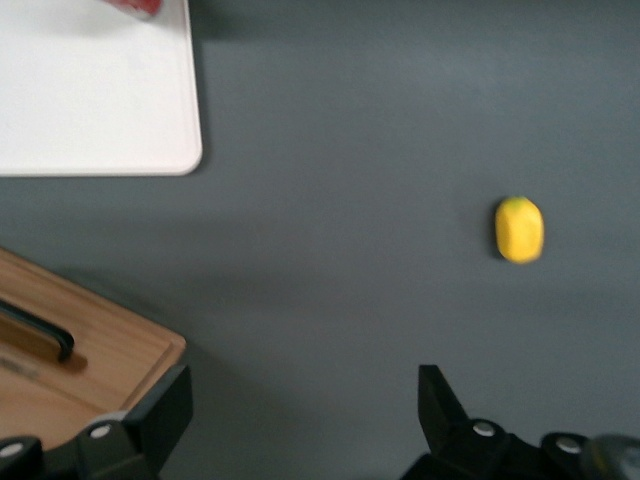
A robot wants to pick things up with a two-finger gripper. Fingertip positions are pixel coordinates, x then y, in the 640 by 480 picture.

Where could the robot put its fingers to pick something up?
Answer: [[481, 225], [546, 223]]

